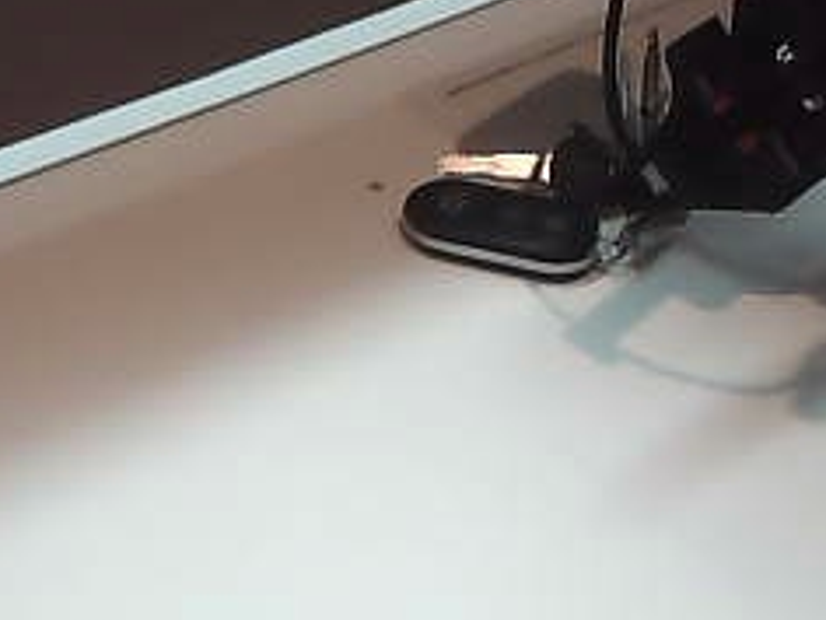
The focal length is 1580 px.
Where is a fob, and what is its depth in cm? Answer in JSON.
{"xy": [484, 222], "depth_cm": 54.4}
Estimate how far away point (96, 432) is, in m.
0.483
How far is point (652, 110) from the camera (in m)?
0.497
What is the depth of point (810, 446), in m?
0.486
